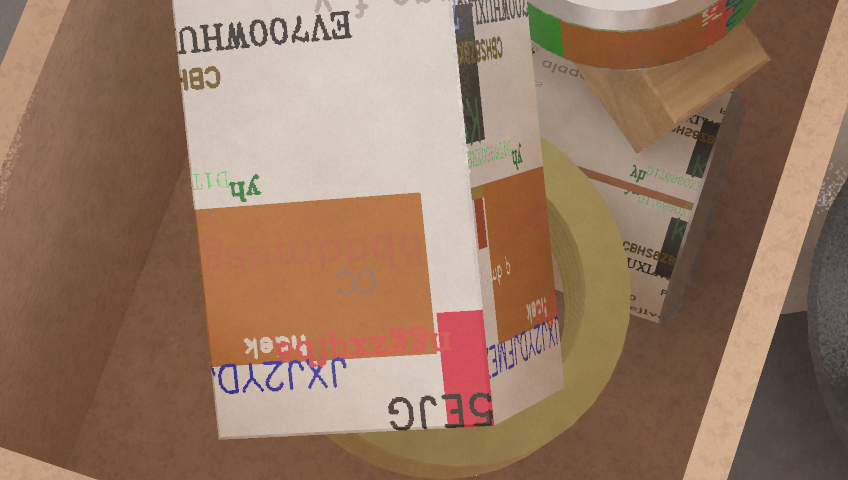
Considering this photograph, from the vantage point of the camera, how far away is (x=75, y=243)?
0.889 meters

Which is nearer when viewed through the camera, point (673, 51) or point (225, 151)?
point (225, 151)

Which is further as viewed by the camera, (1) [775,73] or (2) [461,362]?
(1) [775,73]

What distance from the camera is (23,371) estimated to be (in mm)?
876

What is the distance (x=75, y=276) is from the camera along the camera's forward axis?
90.3 centimetres

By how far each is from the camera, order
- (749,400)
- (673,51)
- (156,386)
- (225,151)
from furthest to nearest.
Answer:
1. (156,386)
2. (673,51)
3. (225,151)
4. (749,400)

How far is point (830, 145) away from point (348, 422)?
0.140 m

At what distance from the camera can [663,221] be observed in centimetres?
93.1

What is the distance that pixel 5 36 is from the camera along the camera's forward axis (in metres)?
1.028

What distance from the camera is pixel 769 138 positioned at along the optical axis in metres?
1.013

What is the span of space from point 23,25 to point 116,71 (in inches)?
3.22

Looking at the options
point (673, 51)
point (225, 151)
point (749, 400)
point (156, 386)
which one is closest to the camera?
point (749, 400)

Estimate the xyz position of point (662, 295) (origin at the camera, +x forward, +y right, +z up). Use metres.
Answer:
(0.943, 0.070, -0.016)

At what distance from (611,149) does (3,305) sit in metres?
0.200

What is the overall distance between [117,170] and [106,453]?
0.108 m

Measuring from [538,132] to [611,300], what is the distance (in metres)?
0.075

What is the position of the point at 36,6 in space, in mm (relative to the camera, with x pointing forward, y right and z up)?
(792, -96, 58)

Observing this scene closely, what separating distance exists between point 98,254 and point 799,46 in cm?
24.5

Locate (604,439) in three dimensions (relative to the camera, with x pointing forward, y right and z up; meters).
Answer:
(0.981, 0.055, -0.061)

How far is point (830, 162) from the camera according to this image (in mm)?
1014

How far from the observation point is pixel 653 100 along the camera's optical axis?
0.902 meters

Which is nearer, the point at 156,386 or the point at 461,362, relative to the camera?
the point at 461,362

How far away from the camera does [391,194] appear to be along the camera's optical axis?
2.623 ft
